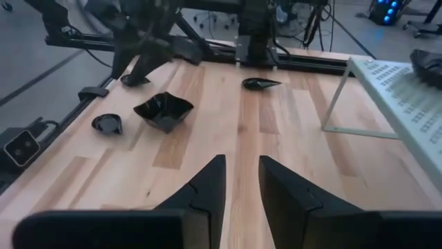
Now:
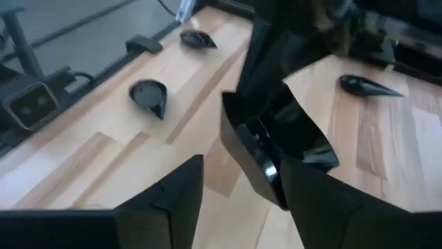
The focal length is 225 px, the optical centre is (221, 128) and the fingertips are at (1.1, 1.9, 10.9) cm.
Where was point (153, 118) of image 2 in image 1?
[114, 138]
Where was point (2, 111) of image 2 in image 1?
[2, 154]
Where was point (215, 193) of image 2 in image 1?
[170, 169]
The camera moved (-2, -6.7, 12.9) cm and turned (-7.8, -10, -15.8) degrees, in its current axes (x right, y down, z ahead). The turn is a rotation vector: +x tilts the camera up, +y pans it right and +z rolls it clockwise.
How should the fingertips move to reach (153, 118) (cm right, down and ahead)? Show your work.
Match in image 1: (114, 138)
Lens distortion: small
Corrected for the turn = (114, 138) rotated by (7.8, 10, 15.8) degrees = (163, 85)
Parallax in y = 85 − 118 = -33 px
Pixels from centre = 85 − 128 = -43 px
Depth = (focal length × move down − pixels from centre × move ahead) / parallax = (225 × (-6.7) − (-43) × 12.9) / (-33) = (-1507.5 − (-554.7)) / (-33) = -952.8 / (-33) = 28.9 cm
Right of the camera = (x − centre x) × depth / focal length = (153 − 221) × 28.9 / 225 = -8.7 cm
Down from the camera = (y − centre y) × depth / focal length = (118 − 128) × 28.9 / 225 = -1.3 cm
Offset = (right, down, depth) − fingertips = (-8.7, -1.3, 28.9) − (1.1, 1.9, 10.9) = (-9.8, -3.2, 18.0) cm
Between the fingers? no
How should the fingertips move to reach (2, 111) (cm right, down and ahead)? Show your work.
Match in image 1: (2, 154)
Lens distortion: small
Corrected for the turn = (2, 154) rotated by (7.8, 10, 15.8) degrees = (71, 74)
Parallax in x = 71 − 2 = 69 px
Pixels from centre = 71 − 221 = -150 px
Depth = (focal length × move right − pixels from centre × move ahead) / parallax = (225 × (-2) − (-150) × 12.9) / 69 = (-450 − (-1935)) / 69 = 1485 / 69 = 21.5 cm
Right of the camera ≈ -21.2 cm
Down from the camera ≈ -1.6 cm
Offset = (right, down, depth) − fingertips = (-21.2, -1.6, 21.5) − (1.1, 1.9, 10.9) = (-22.3, -3.5, 10.6) cm
Between the fingers? no
